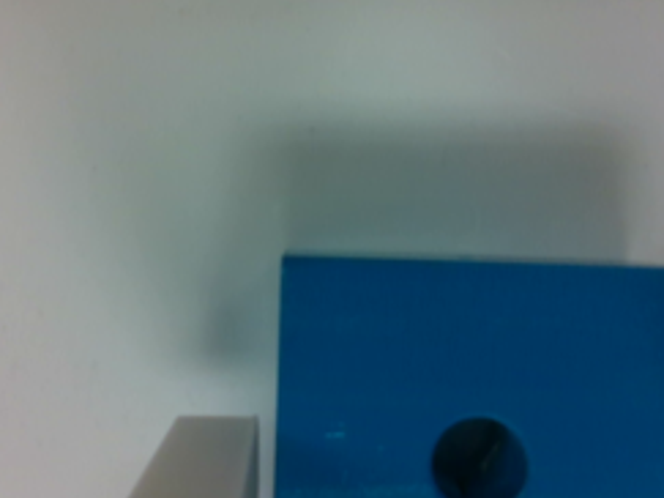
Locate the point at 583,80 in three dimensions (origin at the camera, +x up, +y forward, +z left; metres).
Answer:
(0.034, 0.172, -0.051)

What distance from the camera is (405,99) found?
17.1 cm

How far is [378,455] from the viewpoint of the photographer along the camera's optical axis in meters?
0.15

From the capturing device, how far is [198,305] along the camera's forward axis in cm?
17.2

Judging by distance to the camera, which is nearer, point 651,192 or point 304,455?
point 304,455

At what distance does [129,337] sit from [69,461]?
28 mm

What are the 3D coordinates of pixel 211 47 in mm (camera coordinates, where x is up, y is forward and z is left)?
(41, 168, 24)

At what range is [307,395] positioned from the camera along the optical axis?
14.6 centimetres

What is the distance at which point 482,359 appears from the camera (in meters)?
0.15

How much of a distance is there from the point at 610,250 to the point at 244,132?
0.258ft

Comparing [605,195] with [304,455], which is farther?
[605,195]

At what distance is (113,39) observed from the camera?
16.7cm

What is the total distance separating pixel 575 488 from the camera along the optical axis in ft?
0.48

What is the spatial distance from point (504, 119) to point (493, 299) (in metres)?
0.04

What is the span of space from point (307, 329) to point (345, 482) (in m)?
0.03

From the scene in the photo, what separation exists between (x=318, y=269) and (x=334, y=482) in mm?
37

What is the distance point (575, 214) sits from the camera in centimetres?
17.4

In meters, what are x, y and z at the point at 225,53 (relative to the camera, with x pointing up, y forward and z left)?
(0.040, 0.169, 0.022)

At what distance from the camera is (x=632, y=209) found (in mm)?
174
